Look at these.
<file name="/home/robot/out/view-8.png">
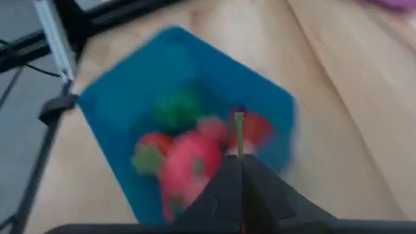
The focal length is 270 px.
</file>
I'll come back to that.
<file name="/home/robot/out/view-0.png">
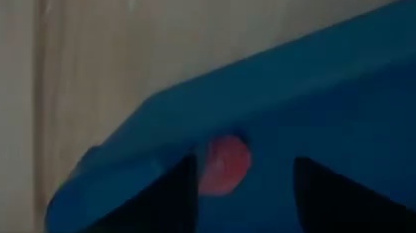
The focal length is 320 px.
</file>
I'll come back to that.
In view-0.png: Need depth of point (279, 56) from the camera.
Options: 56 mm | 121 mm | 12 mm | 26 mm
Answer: 121 mm
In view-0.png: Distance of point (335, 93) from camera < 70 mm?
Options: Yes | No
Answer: No
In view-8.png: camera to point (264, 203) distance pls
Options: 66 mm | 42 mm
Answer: 66 mm
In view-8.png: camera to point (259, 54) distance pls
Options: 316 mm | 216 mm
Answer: 316 mm
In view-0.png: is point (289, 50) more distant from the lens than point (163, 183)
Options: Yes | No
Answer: Yes
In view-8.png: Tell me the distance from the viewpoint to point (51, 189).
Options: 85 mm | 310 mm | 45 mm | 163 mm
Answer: 310 mm
